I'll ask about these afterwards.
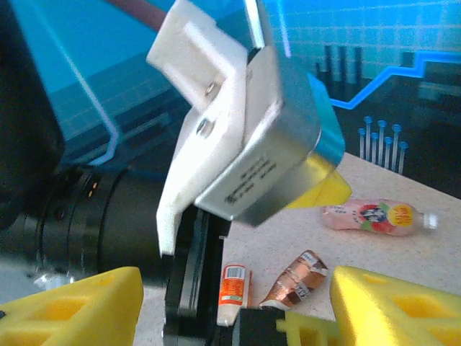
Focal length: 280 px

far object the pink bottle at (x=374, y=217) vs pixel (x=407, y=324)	pink bottle at (x=374, y=217)
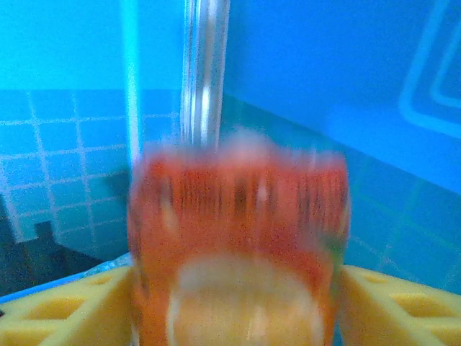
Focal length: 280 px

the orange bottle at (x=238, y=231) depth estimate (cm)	7.1
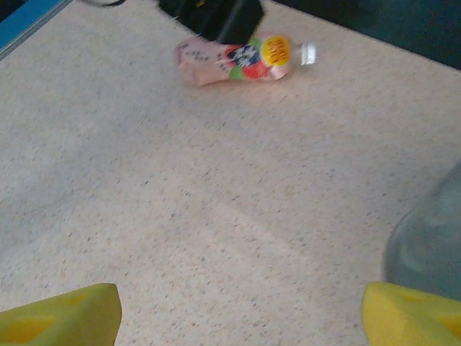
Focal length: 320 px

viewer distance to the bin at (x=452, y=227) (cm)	22.5
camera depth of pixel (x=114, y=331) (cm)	8.9
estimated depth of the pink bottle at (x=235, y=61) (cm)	46.3
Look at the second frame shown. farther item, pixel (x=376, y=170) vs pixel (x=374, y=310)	pixel (x=376, y=170)
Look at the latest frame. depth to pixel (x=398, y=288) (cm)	8.2
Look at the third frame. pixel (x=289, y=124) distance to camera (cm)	46.3
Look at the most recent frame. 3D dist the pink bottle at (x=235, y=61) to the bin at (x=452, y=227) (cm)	34.9
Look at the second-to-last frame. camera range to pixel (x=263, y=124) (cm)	28.5
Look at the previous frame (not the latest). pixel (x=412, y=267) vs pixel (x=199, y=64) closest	pixel (x=412, y=267)
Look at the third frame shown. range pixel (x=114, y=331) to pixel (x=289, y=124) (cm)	40.9
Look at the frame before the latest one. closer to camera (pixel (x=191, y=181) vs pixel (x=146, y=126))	pixel (x=191, y=181)
